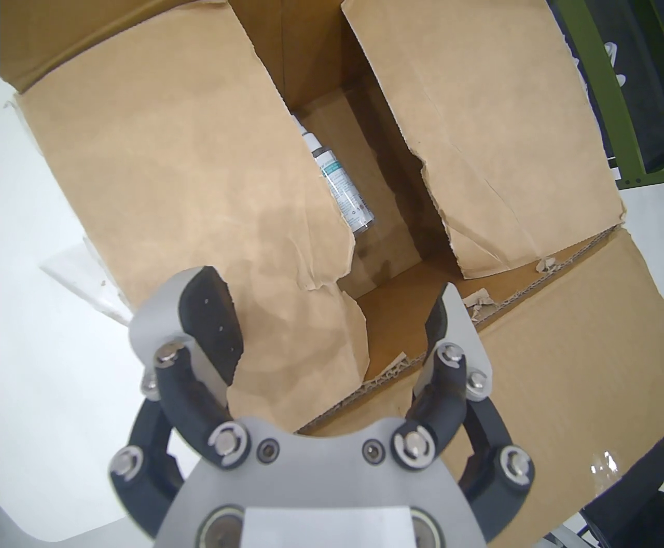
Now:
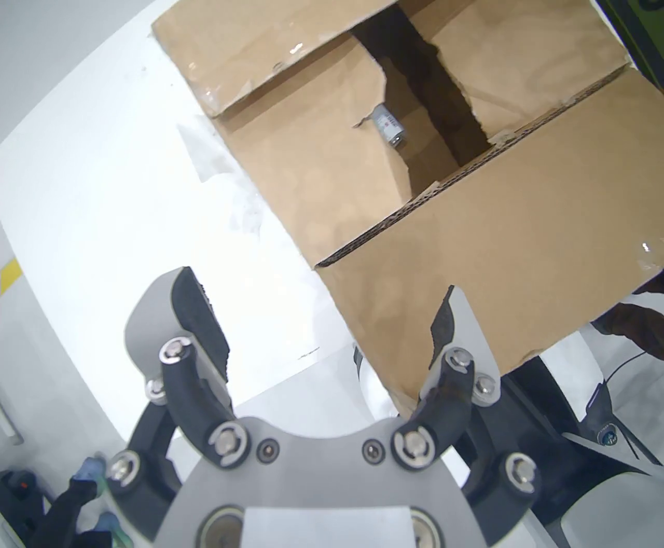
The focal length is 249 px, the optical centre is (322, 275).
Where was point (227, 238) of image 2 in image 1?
hidden
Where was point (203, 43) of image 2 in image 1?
[77, 134]
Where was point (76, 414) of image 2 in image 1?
out of view
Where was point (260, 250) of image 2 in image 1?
hidden
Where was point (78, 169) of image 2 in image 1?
out of view
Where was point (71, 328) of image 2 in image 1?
out of view
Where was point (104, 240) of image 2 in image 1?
out of view
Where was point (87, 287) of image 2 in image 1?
out of view
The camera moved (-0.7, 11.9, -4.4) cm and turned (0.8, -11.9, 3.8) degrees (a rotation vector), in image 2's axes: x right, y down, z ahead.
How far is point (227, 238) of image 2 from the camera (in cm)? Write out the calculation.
Match in image 1: hidden, so can't triangulate
Depth by eye ≈ 35.3 cm
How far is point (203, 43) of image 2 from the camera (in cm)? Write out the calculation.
Match in image 1: (77, 134)
Lens distortion: too large to triangulate
Depth by eye ≈ 18.0 cm
